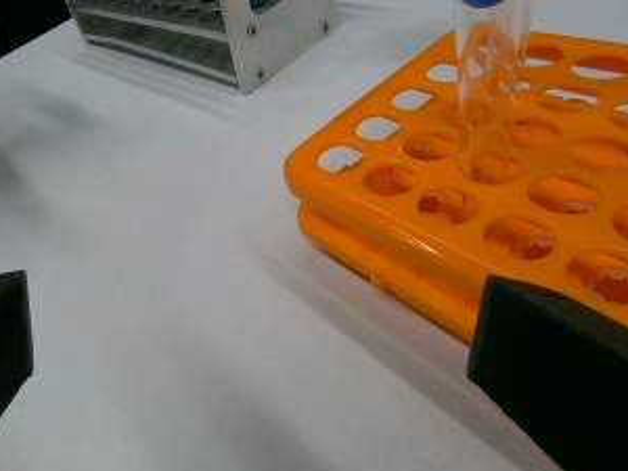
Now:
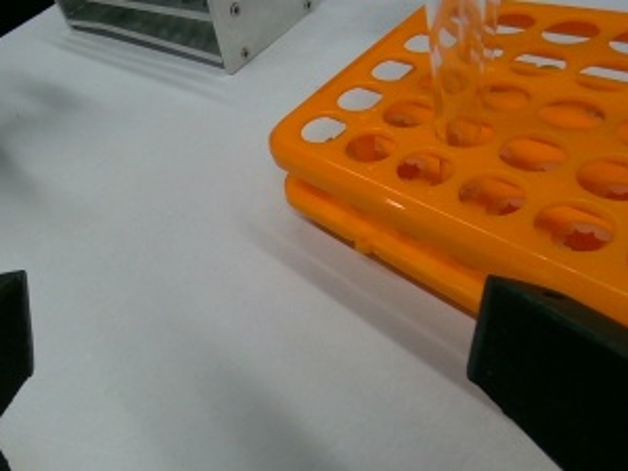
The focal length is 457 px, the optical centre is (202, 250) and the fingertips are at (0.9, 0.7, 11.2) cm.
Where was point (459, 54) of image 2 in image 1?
[486, 85]
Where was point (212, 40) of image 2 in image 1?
[227, 60]
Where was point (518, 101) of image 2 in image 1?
[546, 137]
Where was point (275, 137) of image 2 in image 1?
[290, 163]
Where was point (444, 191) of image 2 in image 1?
[468, 230]
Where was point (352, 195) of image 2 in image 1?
[367, 228]
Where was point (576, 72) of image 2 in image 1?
[610, 109]
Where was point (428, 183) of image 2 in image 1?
[450, 220]
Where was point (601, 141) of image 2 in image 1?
out of view
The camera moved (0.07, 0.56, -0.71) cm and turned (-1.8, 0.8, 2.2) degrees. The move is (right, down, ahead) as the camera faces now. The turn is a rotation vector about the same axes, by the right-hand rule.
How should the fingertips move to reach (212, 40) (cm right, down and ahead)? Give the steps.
Match in image 1: (227, 60)
Lens distortion: small
Without the rotation = (227, 60) rotated by (1.8, -0.8, -2.2) degrees = (213, 42)
Shift in y = 42 − 40 = 2 px, too small to triangulate
Estimated depth ≈ 31.8 cm
Right of the camera = (x − centre x) × depth ÷ focal length = (212 − 202) × 31.8 ÷ 457 = 0.7 cm
Down from the camera = (y − centre y) × depth ÷ focal length = (40 − 250) × 31.8 ÷ 457 = -14.6 cm
Offset = (right, down, depth) − fingertips = (0.7, -14.6, 31.8) − (0.9, 0.7, 11.2) = (-0.2, -15.3, 20.6) cm
Between the fingers? no
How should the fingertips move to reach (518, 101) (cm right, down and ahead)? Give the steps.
Match in image 1: (546, 137)
Lens distortion: small
Without the rotation = (546, 137) rotated by (1.8, -0.8, -2.2) degrees = (534, 110)
Shift in x = 534 − 518 = 16 px
Pixels from centre = 534 − 202 = 332 px
Depth = (focal length × move right − pixels from centre × move ahead) ÷ shift = (457 × 0.07 − 332 × (-0.71)) ÷ 16 = (31.99 − (-235.72)) ÷ 16 = 267.71 ÷ 16 = 16.7 cm
Right of the camera = (x − centre x) × depth ÷ focal length = (518 − 202) × 16.7 ÷ 457 = 11.5 cm
Down from the camera = (y − centre y) × depth ÷ focal length = (101 − 250) × 16.7 ÷ 457 = -5.4 cm
Offset = (right, down, depth) − fingertips = (11.5, -5.4, 16.7) − (0.9, 0.7, 11.2) = (10.6, -6.1, 5.5) cm
Between the fingers? no
